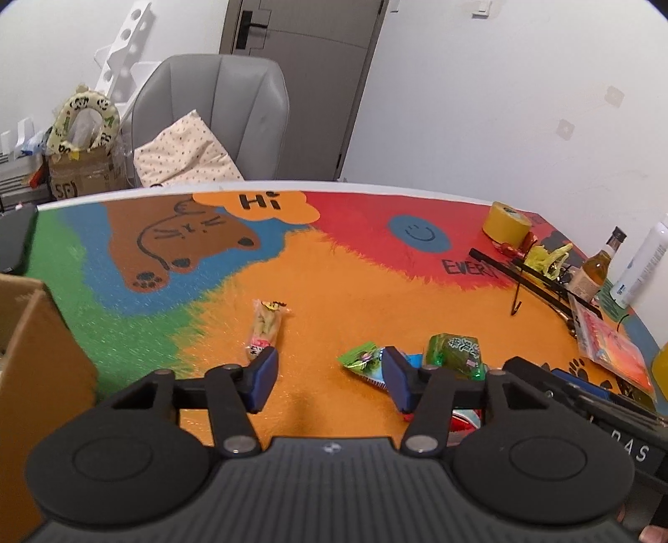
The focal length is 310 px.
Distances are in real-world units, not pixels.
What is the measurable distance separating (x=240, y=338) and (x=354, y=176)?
1.792 meters

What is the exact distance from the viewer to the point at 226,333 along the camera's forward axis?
232 mm

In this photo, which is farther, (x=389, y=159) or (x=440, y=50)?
(x=389, y=159)

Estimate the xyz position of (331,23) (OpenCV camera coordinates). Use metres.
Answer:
(0.004, -1.444, 1.314)

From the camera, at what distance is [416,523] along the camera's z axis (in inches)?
1.49

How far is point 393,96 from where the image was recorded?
1387 millimetres

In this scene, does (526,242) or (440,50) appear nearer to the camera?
(526,242)

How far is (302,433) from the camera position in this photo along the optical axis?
0.186m

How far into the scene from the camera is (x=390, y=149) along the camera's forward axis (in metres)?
1.479

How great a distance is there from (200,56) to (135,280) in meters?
0.866

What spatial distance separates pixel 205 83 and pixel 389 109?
1.021 metres

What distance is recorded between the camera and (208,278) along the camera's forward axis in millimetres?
270

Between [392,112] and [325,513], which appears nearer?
[325,513]

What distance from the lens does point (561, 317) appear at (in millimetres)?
353

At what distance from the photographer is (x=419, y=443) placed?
0.197 ft

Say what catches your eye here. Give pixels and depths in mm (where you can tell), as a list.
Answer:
- open cardboard box [34, 355]
- green packet [457, 349]: 225 mm
- grey chair [217, 113]: 801 mm

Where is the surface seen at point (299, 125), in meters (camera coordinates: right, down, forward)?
(-0.190, -0.944, 1.737)

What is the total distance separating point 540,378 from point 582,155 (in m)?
0.821
